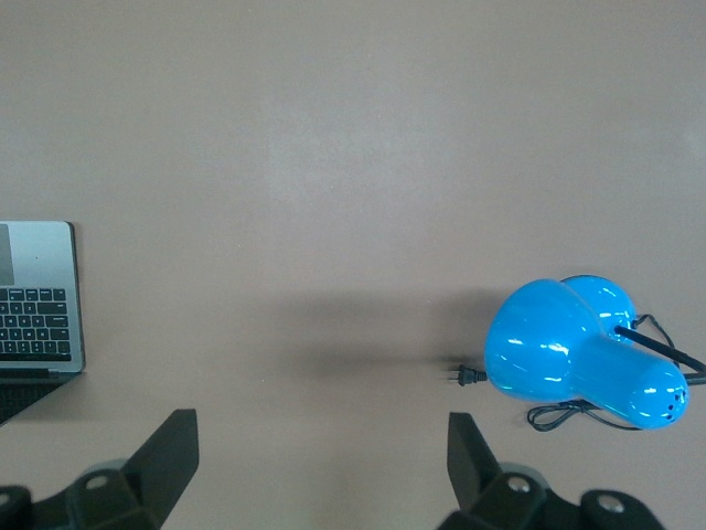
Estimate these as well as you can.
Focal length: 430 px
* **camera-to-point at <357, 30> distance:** 0.544 m.
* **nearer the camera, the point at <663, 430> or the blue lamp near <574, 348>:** The blue lamp near <574, 348>.
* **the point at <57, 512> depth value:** 0.100 m.
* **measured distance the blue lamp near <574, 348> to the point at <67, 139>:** 0.647 m.
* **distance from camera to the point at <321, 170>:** 0.565 m.
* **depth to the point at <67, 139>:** 0.565 m.
